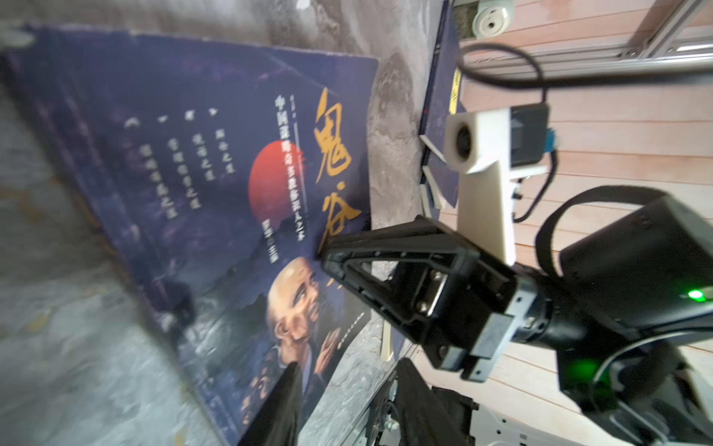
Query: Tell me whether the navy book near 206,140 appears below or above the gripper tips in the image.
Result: Above
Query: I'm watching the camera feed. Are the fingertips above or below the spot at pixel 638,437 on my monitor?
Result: Above
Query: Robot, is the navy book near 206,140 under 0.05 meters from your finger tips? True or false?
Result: False
